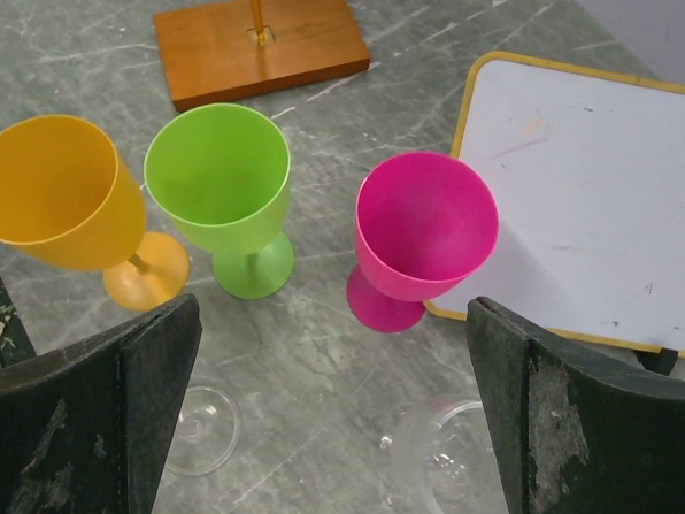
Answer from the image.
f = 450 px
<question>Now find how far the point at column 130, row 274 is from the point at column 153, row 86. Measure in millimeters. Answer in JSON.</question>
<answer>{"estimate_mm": 210}</answer>
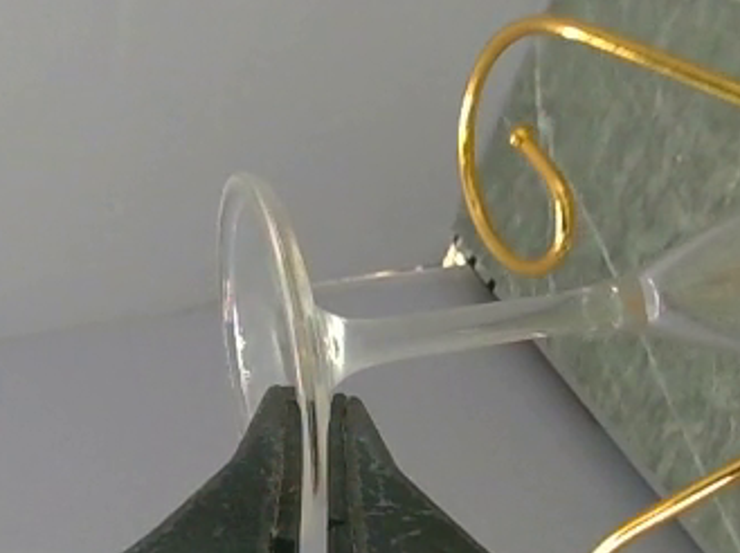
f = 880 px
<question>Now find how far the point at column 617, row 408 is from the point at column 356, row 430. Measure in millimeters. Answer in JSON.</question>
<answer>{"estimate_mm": 533}</answer>
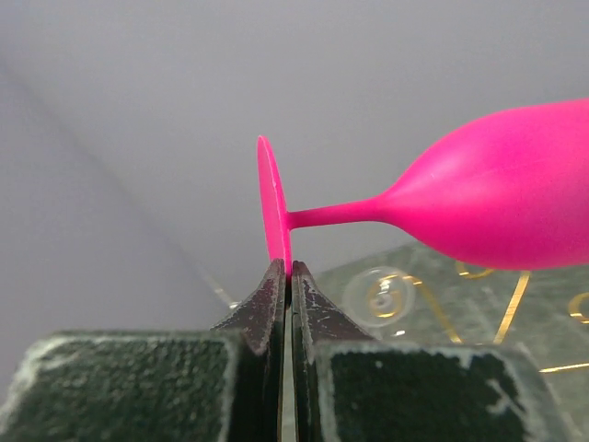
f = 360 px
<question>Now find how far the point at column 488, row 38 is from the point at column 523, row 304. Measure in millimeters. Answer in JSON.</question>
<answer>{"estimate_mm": 447}</answer>
